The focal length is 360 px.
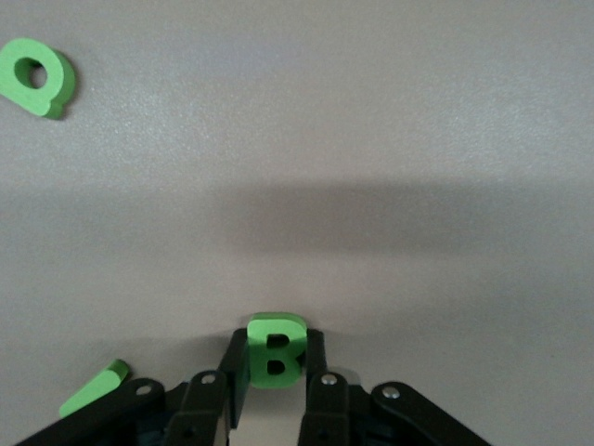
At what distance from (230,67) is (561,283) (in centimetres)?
17.0

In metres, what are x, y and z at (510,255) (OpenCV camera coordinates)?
(0.092, 0.013, 0.157)

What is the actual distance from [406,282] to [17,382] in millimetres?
175

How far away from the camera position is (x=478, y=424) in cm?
16.9

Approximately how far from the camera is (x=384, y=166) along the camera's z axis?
0.148 meters

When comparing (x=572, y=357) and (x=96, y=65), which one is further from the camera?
(x=572, y=357)

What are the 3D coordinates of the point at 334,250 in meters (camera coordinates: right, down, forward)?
(0.015, 0.010, 0.152)

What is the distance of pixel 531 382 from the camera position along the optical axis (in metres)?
0.167

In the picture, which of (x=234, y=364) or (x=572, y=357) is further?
(x=572, y=357)

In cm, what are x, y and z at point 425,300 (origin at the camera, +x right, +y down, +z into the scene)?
(5.5, 3.2, 15.8)

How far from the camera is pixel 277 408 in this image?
16.3 centimetres

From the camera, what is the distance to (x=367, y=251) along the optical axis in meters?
0.153

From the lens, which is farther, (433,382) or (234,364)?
(433,382)

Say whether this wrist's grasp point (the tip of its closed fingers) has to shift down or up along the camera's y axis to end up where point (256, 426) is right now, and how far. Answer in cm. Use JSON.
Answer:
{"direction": "down", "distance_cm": 2.9}

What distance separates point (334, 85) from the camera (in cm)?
14.2

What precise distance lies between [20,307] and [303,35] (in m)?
0.161

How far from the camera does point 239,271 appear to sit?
0.499ft

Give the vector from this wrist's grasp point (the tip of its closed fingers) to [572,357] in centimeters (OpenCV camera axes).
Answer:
(13.7, -0.2, 0.2)

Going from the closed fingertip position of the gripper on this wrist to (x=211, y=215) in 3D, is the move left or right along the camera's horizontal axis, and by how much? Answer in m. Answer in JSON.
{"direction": "left", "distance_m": 0.026}

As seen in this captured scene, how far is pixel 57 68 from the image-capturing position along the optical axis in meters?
0.130

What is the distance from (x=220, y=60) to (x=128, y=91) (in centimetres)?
3.8

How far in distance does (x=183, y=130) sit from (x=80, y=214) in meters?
0.054

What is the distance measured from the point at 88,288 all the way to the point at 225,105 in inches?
3.75

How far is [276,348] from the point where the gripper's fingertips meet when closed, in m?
0.018

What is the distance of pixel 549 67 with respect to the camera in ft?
0.475
